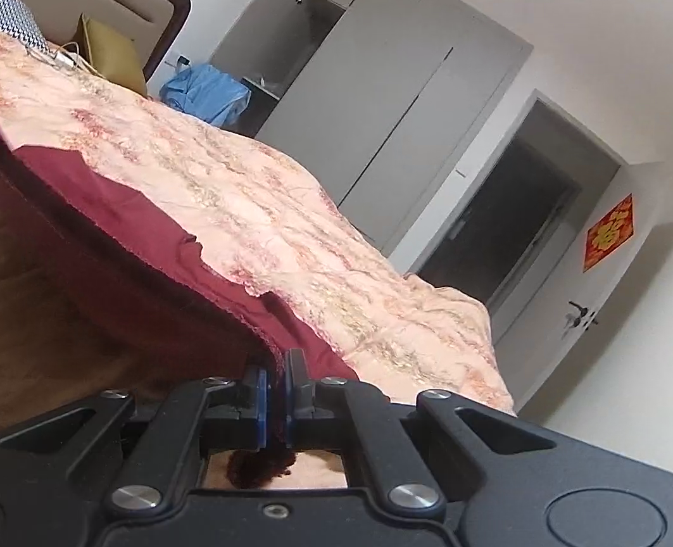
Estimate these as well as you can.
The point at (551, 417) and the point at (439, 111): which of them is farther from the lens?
The point at (439, 111).

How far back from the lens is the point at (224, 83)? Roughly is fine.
9 ft.

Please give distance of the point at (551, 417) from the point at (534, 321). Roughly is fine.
2 ft.

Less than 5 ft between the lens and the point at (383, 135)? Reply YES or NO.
NO.

